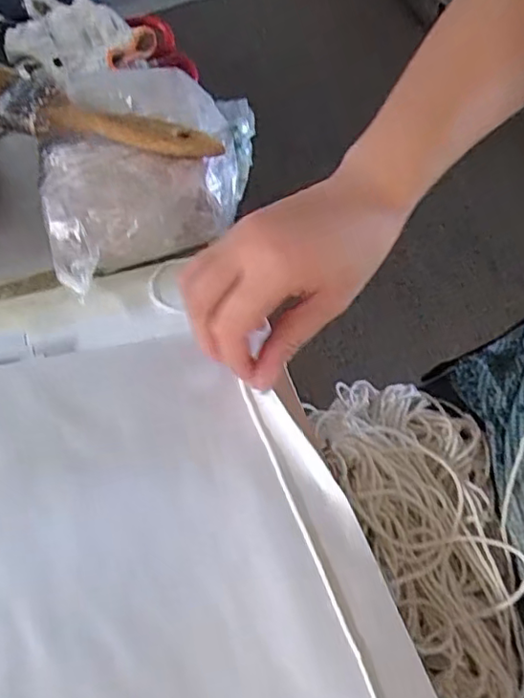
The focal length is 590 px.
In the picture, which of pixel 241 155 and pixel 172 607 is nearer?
pixel 172 607

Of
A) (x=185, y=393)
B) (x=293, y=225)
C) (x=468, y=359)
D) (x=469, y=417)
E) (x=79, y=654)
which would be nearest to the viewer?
(x=79, y=654)

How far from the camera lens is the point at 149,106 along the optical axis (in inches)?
16.53

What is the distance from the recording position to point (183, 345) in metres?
0.35

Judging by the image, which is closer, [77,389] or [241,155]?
[77,389]

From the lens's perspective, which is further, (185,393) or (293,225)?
(185,393)

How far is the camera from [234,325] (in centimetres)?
29.9

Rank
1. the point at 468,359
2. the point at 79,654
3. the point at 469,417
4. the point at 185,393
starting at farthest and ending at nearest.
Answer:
the point at 468,359, the point at 469,417, the point at 185,393, the point at 79,654

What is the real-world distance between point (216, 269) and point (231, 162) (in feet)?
0.49

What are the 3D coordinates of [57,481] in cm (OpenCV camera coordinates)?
(-10.5, 6.8, 30.0)

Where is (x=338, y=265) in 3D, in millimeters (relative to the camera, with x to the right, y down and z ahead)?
(40, -43, 312)

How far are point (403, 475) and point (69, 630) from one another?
200mm

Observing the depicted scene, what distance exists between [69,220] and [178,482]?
182 millimetres

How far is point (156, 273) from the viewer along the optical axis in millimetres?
421

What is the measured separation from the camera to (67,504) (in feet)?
0.97

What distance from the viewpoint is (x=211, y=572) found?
289 mm

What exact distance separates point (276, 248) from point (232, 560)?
0.16 m

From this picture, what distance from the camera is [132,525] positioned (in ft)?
0.98

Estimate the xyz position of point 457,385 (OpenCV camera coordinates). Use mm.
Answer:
(149, 29, 453)

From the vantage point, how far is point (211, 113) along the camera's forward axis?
430mm

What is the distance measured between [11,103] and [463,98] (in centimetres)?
27.9

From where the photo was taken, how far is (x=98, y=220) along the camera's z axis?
378 mm

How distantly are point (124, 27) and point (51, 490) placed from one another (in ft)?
1.33
